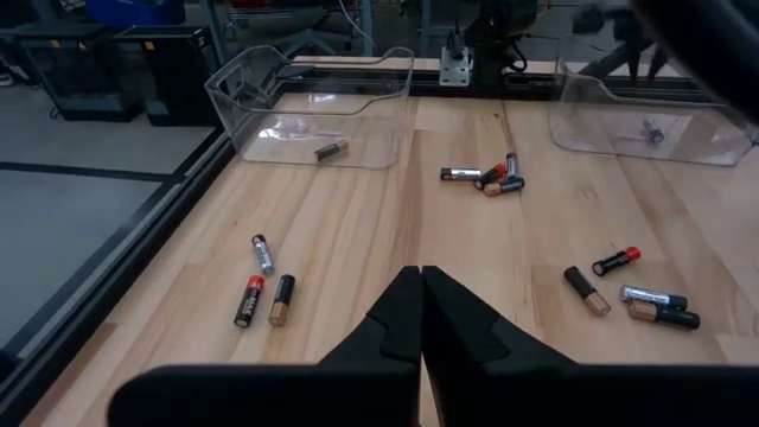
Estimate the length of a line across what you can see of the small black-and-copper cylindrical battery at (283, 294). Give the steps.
Actual size ≈ 4.7 cm
Edge pixels: (276, 325), (288, 275)
Apparent size = √((288 - 276)² + (325 - 275)²) = 51 px
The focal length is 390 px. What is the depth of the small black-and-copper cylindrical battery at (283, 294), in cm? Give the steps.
Depth = focal length · actual size / apparent size = 390 · 4.7 / 51 = 35.9 cm
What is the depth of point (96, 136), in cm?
228.4
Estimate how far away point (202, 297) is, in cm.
35.8
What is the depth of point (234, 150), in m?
0.54
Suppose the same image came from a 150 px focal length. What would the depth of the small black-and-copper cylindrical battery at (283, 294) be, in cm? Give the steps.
Depth = focal length · actual size / apparent size = 150 · 4.7 / 51 = 13.8 cm
